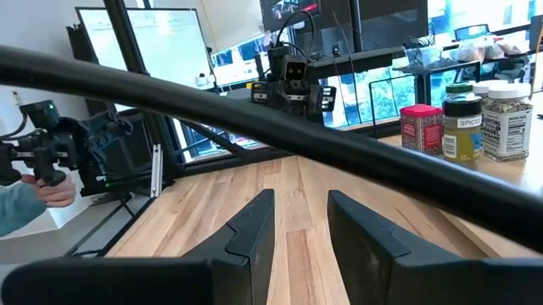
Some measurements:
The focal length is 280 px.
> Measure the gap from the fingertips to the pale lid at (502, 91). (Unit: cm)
42.5 centimeters
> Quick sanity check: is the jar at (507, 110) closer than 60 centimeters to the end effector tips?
yes
